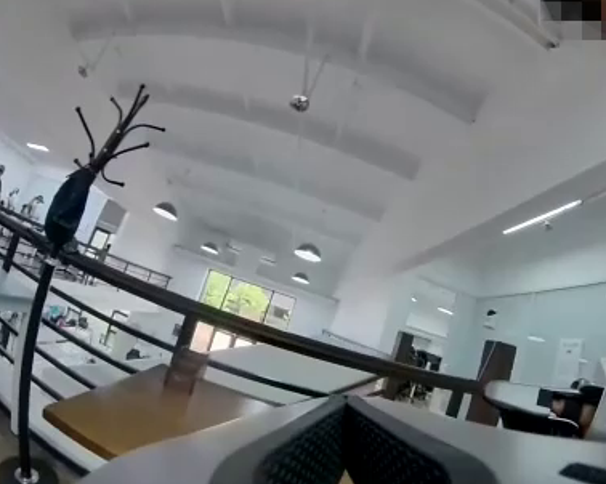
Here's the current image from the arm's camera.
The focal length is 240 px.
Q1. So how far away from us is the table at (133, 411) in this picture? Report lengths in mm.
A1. 579 mm

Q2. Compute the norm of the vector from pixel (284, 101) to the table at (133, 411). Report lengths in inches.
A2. 150.5 in

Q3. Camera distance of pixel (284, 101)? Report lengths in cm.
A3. 342.0 cm

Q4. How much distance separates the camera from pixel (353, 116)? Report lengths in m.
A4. 3.202 m

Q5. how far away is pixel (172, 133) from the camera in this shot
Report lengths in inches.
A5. 185.0 in

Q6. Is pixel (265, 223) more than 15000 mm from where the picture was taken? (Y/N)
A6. N

